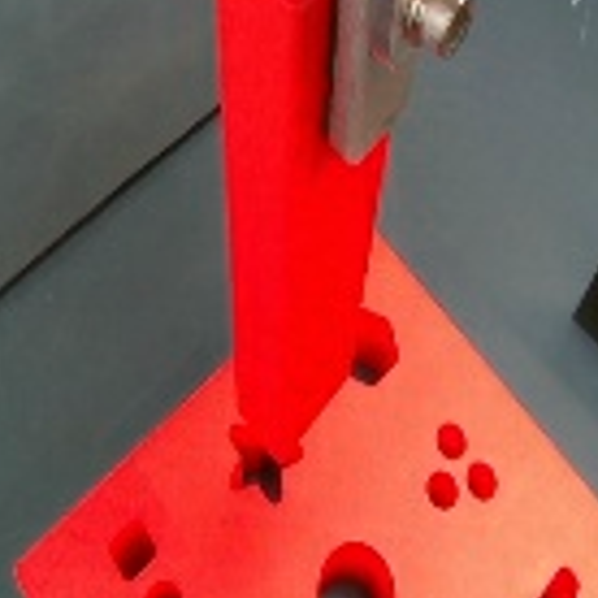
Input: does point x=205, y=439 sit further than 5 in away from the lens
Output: Yes.
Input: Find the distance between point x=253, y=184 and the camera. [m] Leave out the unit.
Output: 0.155
